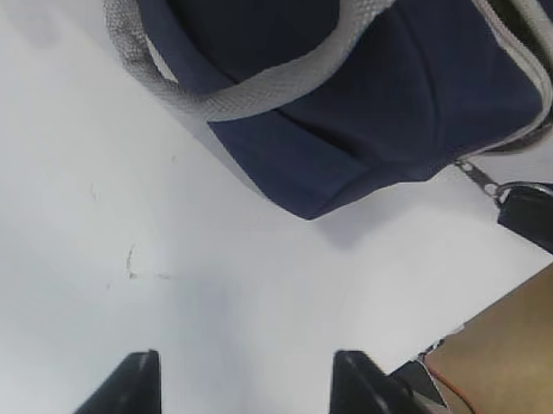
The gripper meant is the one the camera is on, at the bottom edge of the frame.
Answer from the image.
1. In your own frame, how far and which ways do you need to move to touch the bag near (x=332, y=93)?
Looks like 0.033 meters to the right, 0.045 meters up and 0.127 meters forward.
